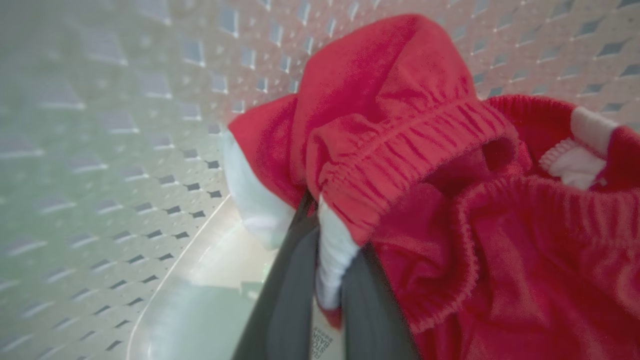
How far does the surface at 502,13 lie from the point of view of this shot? 16.8 cm
